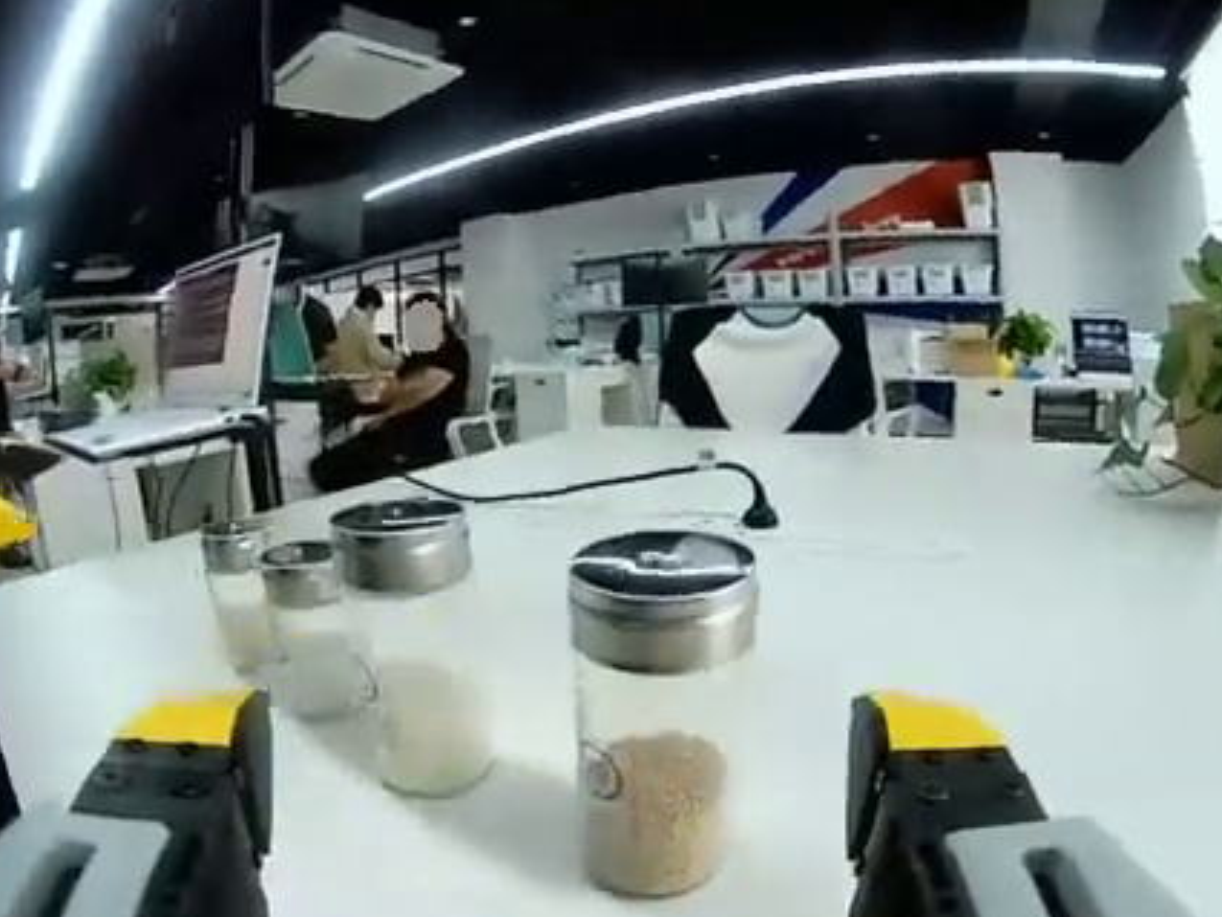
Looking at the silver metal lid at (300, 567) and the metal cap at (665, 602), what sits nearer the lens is the metal cap.
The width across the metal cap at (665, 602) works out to 5 centimetres.
